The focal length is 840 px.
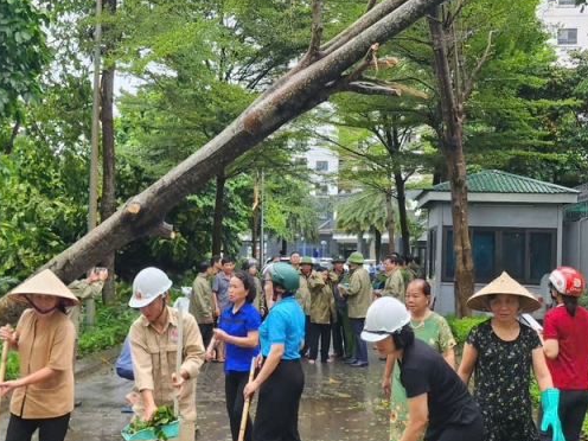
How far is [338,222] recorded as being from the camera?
160 ft

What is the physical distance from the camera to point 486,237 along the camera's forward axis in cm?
1898

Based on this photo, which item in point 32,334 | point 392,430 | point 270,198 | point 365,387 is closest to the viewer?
point 32,334

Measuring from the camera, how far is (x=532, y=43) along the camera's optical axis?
17.9 m

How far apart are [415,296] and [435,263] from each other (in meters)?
14.0

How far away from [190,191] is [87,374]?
691 centimetres

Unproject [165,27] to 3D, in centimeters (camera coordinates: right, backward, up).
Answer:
(-215, -1406, 321)

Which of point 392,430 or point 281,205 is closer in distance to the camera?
point 392,430

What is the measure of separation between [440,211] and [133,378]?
14623 mm

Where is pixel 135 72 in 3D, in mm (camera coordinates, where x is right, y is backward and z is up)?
(-2936, -15552, 2730)

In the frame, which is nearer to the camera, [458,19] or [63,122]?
[458,19]

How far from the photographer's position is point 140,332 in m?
5.57

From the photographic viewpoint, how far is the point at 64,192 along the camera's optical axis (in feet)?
75.3

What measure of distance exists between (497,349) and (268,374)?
1.63 m

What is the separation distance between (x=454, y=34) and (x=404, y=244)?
8715 mm

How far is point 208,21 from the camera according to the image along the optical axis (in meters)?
15.0

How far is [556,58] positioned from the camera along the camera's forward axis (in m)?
27.5

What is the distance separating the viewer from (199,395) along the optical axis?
1088 centimetres

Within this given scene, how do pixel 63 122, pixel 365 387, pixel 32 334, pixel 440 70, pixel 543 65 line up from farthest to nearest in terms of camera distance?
pixel 543 65 > pixel 63 122 > pixel 440 70 > pixel 365 387 > pixel 32 334

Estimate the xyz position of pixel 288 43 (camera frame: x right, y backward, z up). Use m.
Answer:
(-0.13, -18.98, 3.98)

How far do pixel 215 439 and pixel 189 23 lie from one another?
818 cm

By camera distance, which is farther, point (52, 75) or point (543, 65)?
point (543, 65)

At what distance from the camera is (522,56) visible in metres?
17.6
